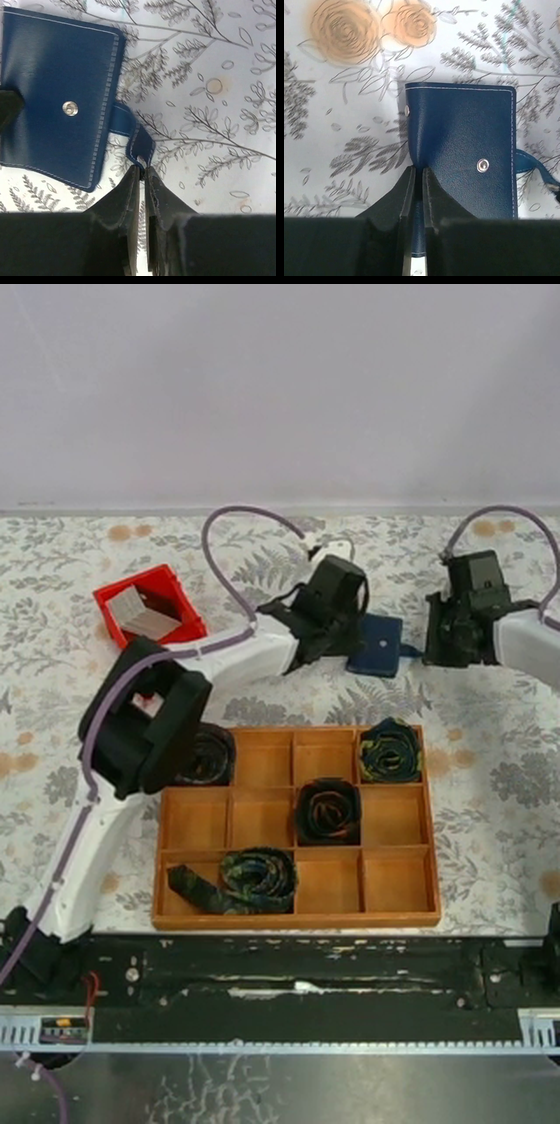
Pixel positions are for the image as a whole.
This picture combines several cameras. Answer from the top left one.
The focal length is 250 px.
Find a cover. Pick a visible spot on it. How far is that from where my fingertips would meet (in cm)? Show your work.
Where the fingertips would meet: pixel (142, 171), depth ≈ 14.9 cm
Cover: pixel (59, 103), depth ≈ 15.9 cm
Ahead = object depth - fingertip depth = 15.9 - 14.9 = 1.0 cm
Right of the fingertips ≈ -5.4 cm
Down from the fingertips ≈ -4.2 cm
Straight-line distance = √(ahead² + right² + down²) = √(1.0² + (-5.4)² + (-4.2)²) = 6.9 cm
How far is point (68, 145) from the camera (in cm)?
16.4
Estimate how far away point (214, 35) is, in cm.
14.0
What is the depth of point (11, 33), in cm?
15.7
